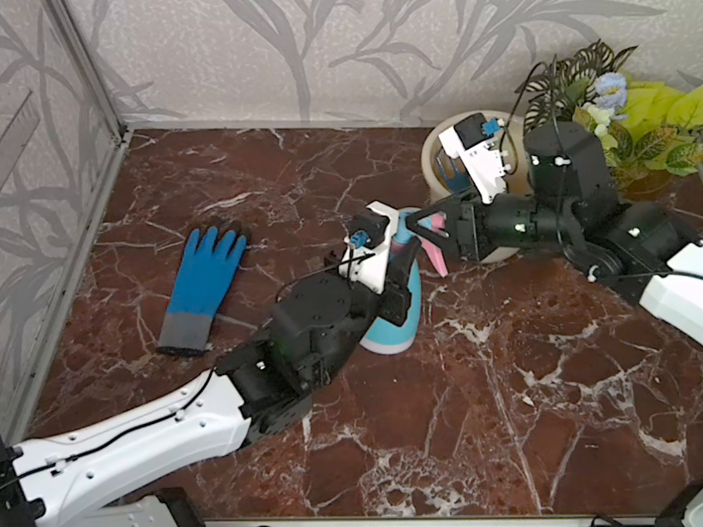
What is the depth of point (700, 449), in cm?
84.4
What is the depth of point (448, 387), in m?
0.89
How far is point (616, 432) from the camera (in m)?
0.85
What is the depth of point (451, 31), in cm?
111.4
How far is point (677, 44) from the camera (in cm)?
113.7
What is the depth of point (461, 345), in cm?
94.0
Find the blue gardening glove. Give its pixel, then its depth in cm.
(209, 265), 100.9 cm
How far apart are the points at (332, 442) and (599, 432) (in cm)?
37.4
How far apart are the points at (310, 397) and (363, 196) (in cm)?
58.0
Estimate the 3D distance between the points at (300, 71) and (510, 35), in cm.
40.4
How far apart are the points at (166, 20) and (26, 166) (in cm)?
33.9
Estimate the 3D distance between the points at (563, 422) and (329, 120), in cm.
71.7
